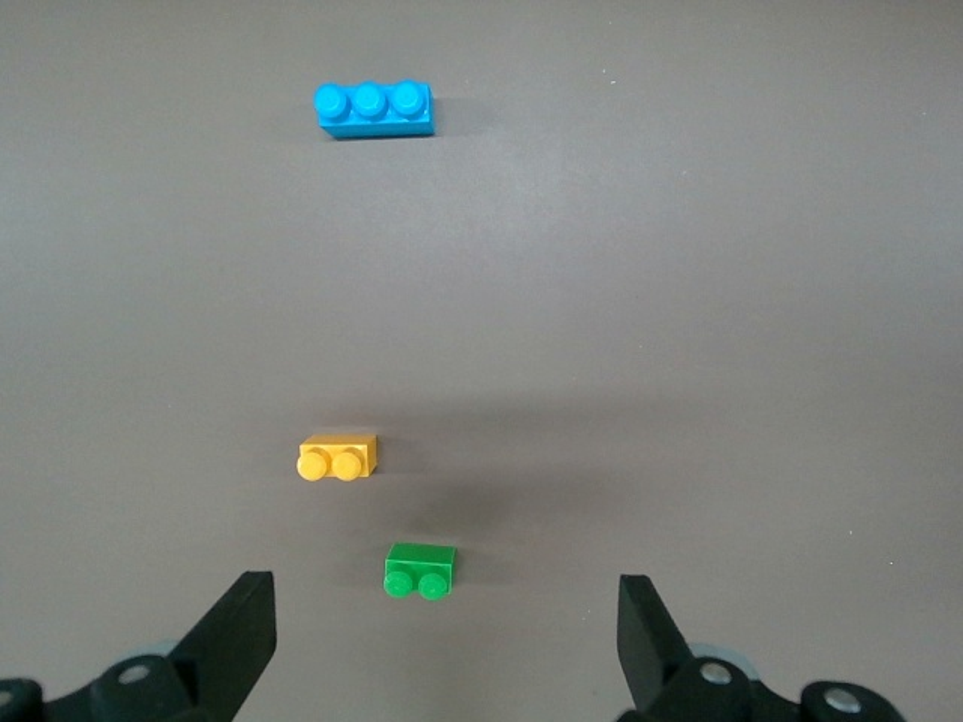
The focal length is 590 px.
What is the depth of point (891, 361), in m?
0.543
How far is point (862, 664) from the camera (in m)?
0.589
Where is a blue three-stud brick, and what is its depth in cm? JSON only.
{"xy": [373, 109], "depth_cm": 47.3}
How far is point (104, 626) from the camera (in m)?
0.599
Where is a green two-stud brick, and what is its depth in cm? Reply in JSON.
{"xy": [420, 572], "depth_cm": 53.7}
